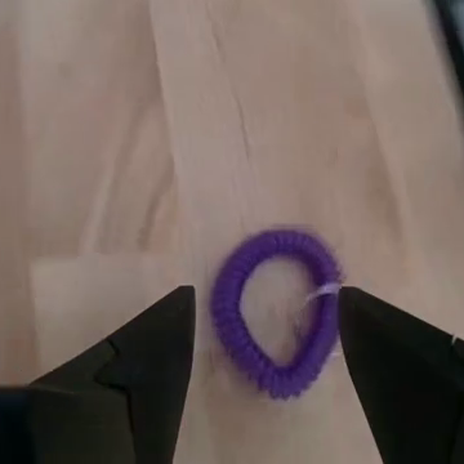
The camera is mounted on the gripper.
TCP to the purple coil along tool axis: 1cm
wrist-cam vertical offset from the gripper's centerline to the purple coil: 3cm down
